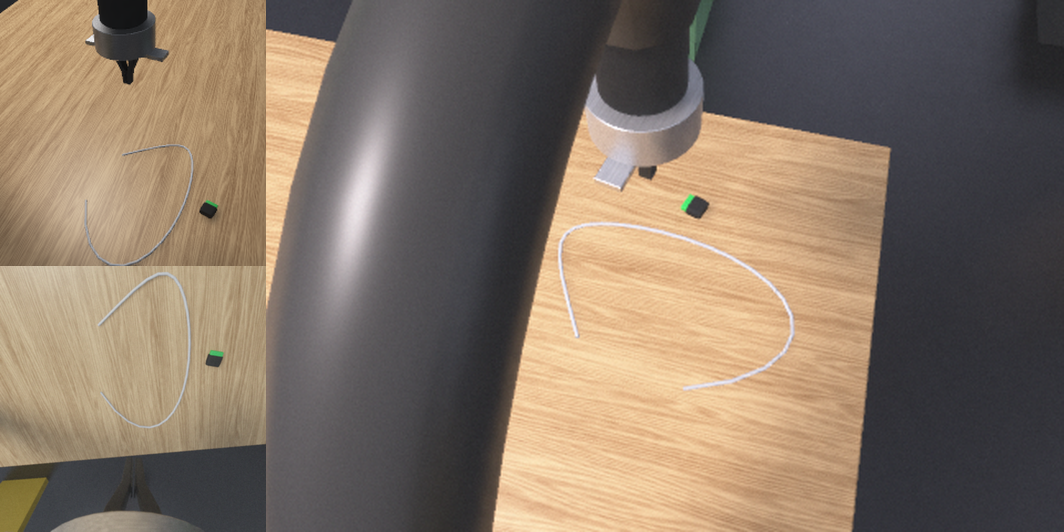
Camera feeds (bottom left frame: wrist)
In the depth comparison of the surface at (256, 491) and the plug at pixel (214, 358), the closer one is the plug at pixel (214, 358).
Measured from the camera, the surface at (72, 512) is 202 centimetres away.
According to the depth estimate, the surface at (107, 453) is 47 centimetres from the camera.
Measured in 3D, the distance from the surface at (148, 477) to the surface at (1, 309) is 166 centimetres.
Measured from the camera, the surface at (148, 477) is 169 centimetres away.
